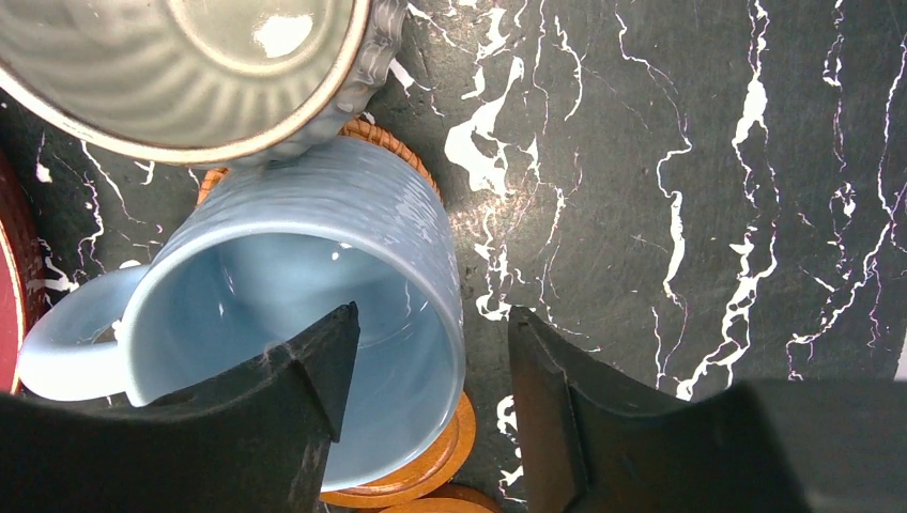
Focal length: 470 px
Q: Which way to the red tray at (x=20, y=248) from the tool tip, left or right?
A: left
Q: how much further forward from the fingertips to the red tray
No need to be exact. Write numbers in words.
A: four centimetres
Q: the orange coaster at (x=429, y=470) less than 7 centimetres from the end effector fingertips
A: no
